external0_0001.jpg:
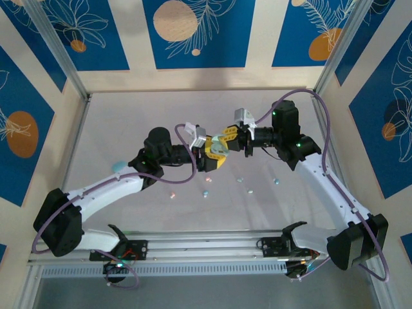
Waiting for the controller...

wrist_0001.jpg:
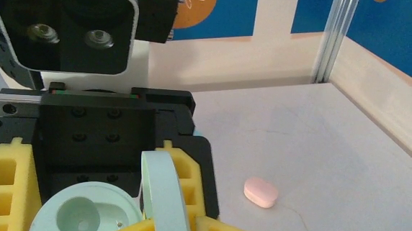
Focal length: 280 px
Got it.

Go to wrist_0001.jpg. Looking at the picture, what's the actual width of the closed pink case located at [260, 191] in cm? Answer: The closed pink case located at [260, 191]: about 5.9 centimetres.
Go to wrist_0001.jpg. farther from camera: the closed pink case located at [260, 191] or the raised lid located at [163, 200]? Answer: The closed pink case, it's more distant.
